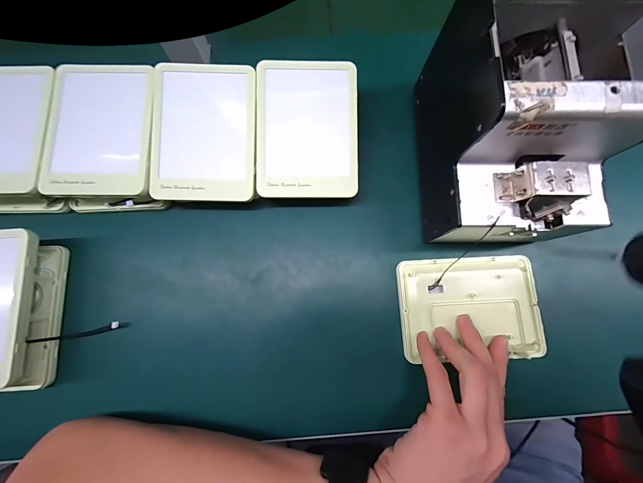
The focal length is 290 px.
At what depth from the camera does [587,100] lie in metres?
0.179

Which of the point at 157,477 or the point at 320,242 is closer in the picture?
the point at 157,477

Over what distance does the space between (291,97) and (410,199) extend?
0.164m

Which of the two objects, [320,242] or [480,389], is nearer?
[480,389]

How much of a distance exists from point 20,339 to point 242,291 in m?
0.182

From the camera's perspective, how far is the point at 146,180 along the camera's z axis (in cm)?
27.5

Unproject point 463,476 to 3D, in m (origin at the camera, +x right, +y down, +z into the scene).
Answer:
(0.097, 0.160, 0.197)

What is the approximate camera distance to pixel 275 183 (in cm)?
28.2

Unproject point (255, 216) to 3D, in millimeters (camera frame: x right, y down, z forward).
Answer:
(-71, -27, 312)

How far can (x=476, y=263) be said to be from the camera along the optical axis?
0.968 feet

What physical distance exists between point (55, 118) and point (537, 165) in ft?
1.402

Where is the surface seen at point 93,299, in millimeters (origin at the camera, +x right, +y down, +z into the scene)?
(-225, 57, 286)

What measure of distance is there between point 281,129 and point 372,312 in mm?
207

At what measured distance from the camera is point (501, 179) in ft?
0.777

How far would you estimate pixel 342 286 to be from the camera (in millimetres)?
305

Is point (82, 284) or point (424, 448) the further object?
point (82, 284)

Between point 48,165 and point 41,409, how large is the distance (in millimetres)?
546

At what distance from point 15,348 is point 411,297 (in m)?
0.346

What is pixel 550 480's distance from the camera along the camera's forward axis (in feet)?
1.303

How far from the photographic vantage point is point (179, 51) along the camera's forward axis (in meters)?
0.322

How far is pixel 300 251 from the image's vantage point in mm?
305
